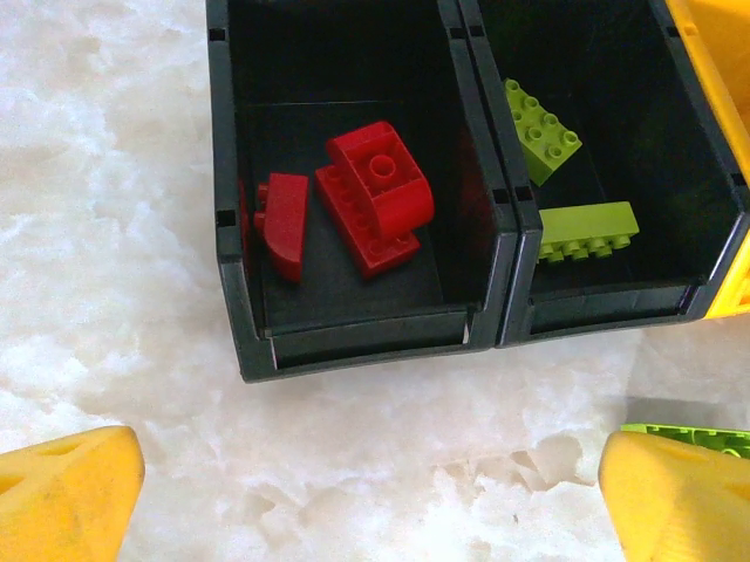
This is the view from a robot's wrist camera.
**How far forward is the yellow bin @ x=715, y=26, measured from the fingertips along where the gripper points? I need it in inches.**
9.5 inches

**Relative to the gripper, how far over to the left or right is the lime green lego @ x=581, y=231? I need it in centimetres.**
11.3 centimetres to the right

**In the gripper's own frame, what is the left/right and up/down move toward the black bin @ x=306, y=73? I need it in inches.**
1.5 inches to the left / 2.6 inches up

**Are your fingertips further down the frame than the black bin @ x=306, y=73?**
yes

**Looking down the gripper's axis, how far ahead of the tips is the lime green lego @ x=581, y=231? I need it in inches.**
6.5 inches

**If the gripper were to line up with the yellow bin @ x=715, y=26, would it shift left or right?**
right

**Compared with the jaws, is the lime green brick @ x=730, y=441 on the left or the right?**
right

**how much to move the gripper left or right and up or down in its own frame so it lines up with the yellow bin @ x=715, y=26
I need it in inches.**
8.0 inches to the right / 3.6 inches up

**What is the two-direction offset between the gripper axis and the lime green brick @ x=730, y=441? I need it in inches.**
7.5 inches to the right / 4.3 inches down

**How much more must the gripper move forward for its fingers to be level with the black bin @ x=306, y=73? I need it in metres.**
0.219 metres

